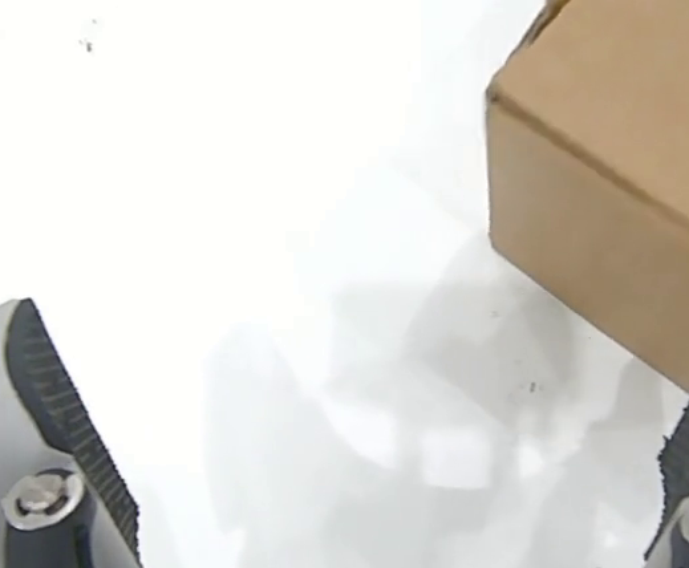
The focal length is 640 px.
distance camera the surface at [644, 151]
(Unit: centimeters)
10.2 centimeters
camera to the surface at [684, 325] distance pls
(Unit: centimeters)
12.9 centimeters
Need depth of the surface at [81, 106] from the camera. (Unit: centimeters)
22.8 centimeters
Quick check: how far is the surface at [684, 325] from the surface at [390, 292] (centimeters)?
8.2 centimeters
